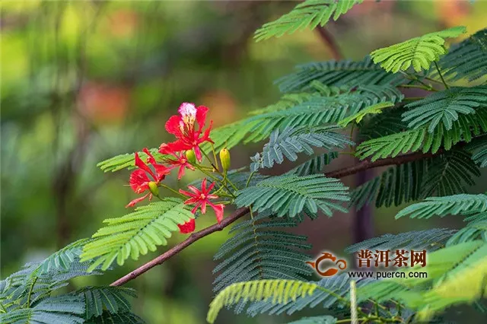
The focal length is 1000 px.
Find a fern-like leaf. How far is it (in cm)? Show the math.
Location: (317, 299)
Opposite edges: (249, 314), (372, 279)
Size in the image = sqrt((372 - 249)^2 + (314 - 279)^2) = 128 px
Actual size ≈ 18.3 cm
Distance from the camera = focal length * actual size / size in the image = 1000 * 18.3 / 128 = 143.0 cm
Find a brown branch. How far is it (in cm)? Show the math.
Location: (245, 211)
Opposite edges: (112, 284), (439, 151)
Size in the image = sqrt((439 - 112)^2 + (284 - 151)^2) = 353 px
Actual size ≈ 56.4 cm
Distance from the camera = focal length * actual size / size in the image = 1000 * 56.4 / 353 = 159.8 cm
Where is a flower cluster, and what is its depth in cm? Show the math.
Location: (179, 160)
Opposite edges: (179, 230), (187, 103)
Size in the image = sqrt((187 - 179)^2 + (230 - 103)^2) = 127 px
Actual size ≈ 20.9 cm
Distance from the camera = focal length * actual size / size in the image = 1000 * 20.9 / 127 = 164.6 cm
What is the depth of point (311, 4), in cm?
190.5
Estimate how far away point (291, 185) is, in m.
1.562
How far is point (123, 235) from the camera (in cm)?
146.4
